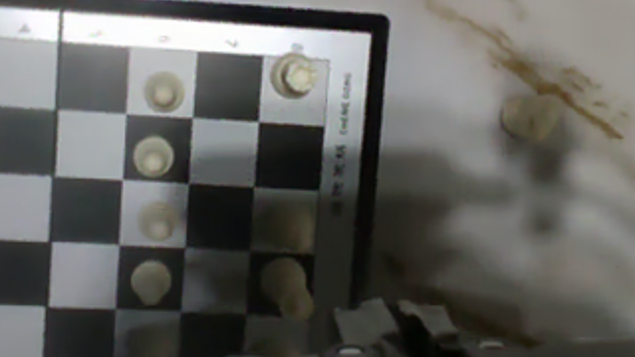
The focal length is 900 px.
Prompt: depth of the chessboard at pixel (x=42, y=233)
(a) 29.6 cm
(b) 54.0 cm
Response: a

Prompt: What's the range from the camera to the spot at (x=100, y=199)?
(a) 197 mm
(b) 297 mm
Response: b

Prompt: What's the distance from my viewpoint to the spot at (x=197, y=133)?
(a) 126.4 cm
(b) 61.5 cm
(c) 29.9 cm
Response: c

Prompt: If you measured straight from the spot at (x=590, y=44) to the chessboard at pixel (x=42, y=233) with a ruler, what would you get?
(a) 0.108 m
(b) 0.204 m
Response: b

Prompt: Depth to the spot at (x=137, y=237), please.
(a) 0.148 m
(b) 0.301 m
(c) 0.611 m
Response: b

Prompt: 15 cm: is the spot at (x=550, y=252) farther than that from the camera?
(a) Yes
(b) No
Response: a

